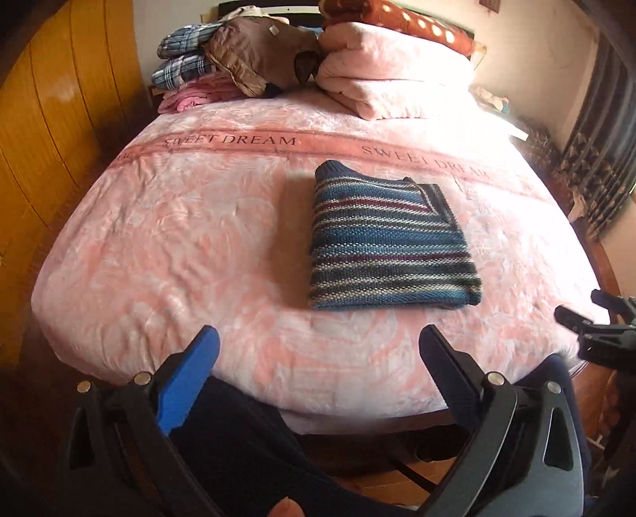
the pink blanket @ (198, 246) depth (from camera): 37.3 centimeters.
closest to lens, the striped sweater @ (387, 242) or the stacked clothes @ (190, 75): The striped sweater.
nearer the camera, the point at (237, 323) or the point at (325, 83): The point at (237, 323).
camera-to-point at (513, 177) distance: 63.2 centimeters.
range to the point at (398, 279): 31.1 centimeters.
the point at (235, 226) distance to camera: 40.3 centimeters.
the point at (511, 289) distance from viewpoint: 36.6 centimeters.
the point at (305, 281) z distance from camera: 35.3 centimeters.
